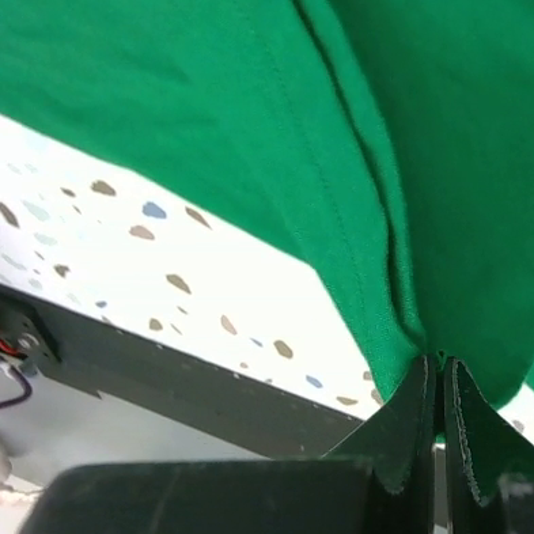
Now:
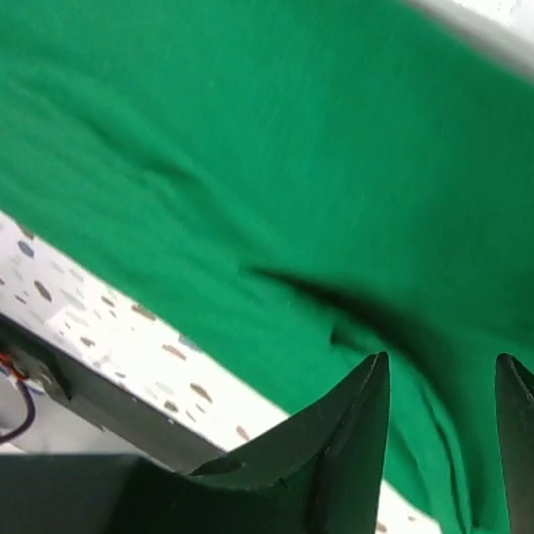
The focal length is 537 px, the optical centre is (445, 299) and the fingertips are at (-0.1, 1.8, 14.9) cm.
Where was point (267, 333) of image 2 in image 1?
[207, 127]
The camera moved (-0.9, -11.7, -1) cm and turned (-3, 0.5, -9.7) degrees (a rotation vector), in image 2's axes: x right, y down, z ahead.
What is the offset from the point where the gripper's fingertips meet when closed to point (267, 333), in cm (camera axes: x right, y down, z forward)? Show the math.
Match in image 1: (207, 127)
Lens distortion: small
With the camera's turn undone = (207, 127) rotated by (3, -0.5, 9.7) degrees = (232, 56)
Disparity in y = 56 - 333 = -277 px
Pixels from centre = 56 - 299 = -243 px
Depth = (focal length * move down - pixels from centre * move ahead) / disparity = (537 * (-11.7) - (-243) * (-1)) / (-277) = (-6282.9 - 243) / (-277) = -6525.9 / (-277) = 23.6 cm
Right of the camera = (x - centre x) * depth / focal length = (267 - 445) * 23.6 / 537 = -7.8 cm
Down from the camera = (y - centre y) * depth / focal length = (333 - 299) * 23.6 / 537 = 1.5 cm
Offset = (right, down, depth) - fingertips = (-7.8, 1.5, 23.6) - (-0.1, 1.8, 14.9) = (-7.7, -0.3, 8.7) cm
If I closed now, would that point be between the fingertips? no
